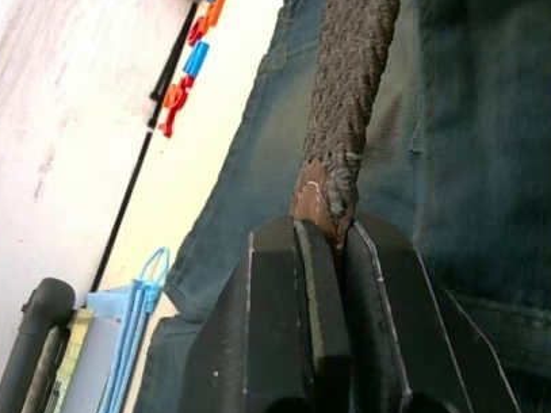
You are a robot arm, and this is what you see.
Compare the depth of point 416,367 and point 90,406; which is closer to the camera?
point 416,367
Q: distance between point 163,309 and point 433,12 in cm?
32.2 centimeters
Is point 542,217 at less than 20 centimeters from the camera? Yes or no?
yes
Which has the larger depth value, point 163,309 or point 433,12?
point 163,309
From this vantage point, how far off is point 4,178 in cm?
61.3 centimeters
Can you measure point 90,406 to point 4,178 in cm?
30.2 centimeters
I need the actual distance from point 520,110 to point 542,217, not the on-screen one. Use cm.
3.7 centimeters
